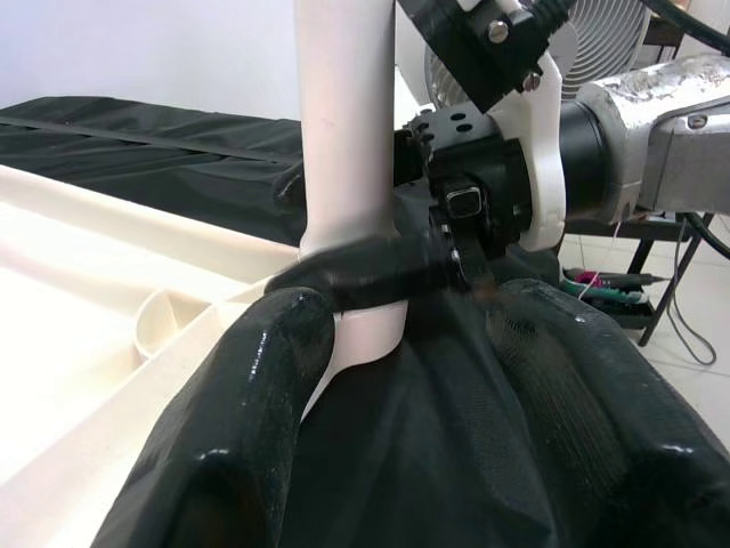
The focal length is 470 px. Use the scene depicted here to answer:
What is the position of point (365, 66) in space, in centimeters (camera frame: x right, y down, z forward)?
(-0.1, -6.4, 14.5)

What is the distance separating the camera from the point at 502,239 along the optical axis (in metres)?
0.166

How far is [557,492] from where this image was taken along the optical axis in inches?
2.77

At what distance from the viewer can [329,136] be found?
0.513 ft

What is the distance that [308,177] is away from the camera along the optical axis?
6.62 inches

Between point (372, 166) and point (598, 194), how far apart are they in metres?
0.085

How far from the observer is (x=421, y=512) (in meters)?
0.164

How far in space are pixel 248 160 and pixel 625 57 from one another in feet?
1.420

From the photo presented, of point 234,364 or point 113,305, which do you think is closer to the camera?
point 234,364

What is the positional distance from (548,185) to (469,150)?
29 mm

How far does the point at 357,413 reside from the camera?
195mm

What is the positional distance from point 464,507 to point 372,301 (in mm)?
81

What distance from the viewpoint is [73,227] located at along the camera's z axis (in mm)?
262

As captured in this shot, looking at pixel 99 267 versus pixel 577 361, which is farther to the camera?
pixel 99 267

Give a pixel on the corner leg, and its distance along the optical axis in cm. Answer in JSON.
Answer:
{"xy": [347, 136], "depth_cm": 15.5}

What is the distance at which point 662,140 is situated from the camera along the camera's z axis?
15.9 cm

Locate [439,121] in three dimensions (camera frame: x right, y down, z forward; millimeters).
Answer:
(27, -58, 179)

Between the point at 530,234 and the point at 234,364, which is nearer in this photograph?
the point at 234,364
